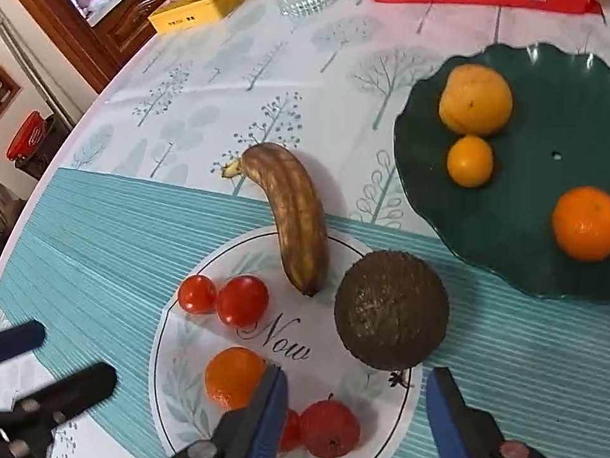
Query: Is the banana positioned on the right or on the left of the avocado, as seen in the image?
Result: left
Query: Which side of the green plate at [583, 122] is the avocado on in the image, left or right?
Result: left
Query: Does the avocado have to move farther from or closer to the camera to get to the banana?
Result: farther
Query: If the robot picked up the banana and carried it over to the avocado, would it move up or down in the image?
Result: down
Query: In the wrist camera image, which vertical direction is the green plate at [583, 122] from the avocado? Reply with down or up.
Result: up
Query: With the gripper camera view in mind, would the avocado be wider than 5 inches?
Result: Nope
